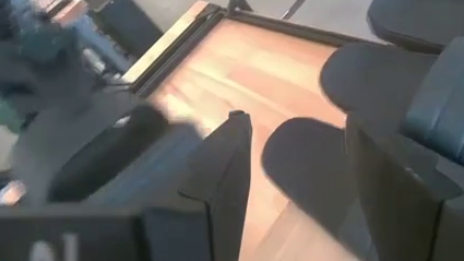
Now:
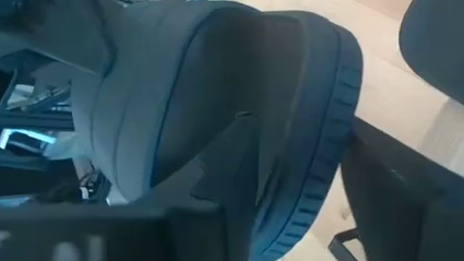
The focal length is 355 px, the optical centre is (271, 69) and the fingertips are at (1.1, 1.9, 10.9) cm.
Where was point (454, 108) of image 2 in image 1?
[291, 208]
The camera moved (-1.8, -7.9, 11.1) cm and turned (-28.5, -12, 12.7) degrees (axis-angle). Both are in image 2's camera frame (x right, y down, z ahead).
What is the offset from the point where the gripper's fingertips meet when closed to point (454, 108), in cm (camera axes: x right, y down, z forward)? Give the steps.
Match in image 1: (291, 208)
Lens distortion: small
Corrected for the turn = (291, 208) rotated by (28.5, 12, -12.7) degrees = (375, 11)
Parallax in y = 11 - 108 = -97 px
Pixels from centre = 11 - 69 = -58 px
Depth = (focal length * move down - pixels from centre * move ahead) / parallax = (355 * (-7.9) - (-58) * 11.1) / (-97) = (-2804.5 - (-643.8)) / (-97) = -2160.7 / (-97) = 22.3 cm
Right of the camera = (x - centre x) * depth / focal length = (454 - 271) * 22.3 / 355 = 11.5 cm
Down from the camera = (y - centre y) * depth / focal length = (108 - 69) * 22.3 / 355 = 2.4 cm
From the fingertips = (right, down, depth) - fingertips = (11.5, 2.4, 22.3) - (1.1, 1.9, 10.9) = (10.4, 0.5, 11.4) cm
Would the fingertips close on that exact spot? no
